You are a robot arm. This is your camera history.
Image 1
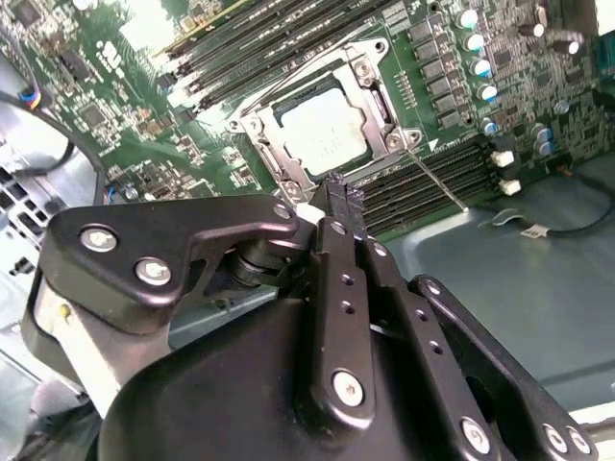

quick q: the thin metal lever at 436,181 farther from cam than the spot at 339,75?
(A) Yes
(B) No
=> (A) Yes
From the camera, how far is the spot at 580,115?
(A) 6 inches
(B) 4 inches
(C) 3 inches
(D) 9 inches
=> (D) 9 inches
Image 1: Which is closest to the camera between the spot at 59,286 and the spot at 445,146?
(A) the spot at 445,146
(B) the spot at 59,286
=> (B) the spot at 59,286
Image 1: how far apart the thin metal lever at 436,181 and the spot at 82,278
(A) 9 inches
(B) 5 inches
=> (A) 9 inches
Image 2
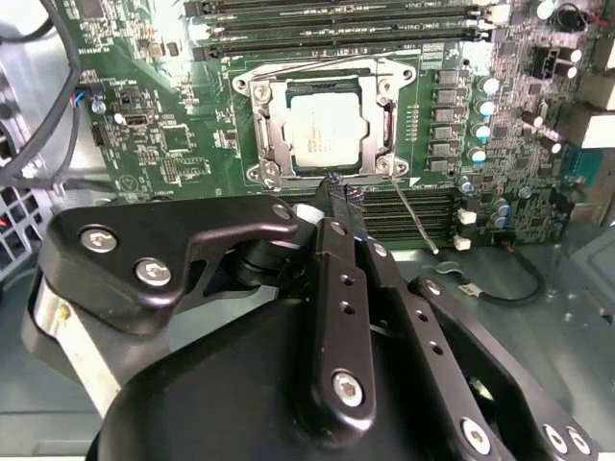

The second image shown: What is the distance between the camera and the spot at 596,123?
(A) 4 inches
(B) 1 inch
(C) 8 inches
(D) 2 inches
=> (C) 8 inches
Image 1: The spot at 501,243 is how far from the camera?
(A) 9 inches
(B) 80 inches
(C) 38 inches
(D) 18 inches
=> (A) 9 inches
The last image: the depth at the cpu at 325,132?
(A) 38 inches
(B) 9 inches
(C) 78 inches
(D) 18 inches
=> (B) 9 inches
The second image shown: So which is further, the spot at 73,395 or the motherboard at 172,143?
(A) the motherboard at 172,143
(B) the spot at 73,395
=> (A) the motherboard at 172,143
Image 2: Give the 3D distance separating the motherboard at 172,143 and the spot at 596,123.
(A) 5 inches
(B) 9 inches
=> (B) 9 inches
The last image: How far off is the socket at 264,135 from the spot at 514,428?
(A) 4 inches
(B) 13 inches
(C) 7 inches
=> (C) 7 inches
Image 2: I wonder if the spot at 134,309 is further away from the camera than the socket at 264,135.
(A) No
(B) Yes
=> (A) No
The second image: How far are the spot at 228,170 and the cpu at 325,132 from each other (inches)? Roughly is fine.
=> 3 inches
